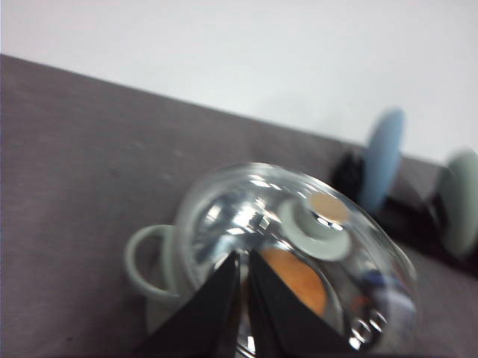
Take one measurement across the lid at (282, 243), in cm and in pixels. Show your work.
Real span ≈ 24.6 cm
Edges: (181, 205), (412, 292)
Span in pixels = √((412 − 181)² + (292 − 205)²) = 247 px
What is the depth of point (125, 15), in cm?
64.1
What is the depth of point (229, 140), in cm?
71.6
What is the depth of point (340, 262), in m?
0.418
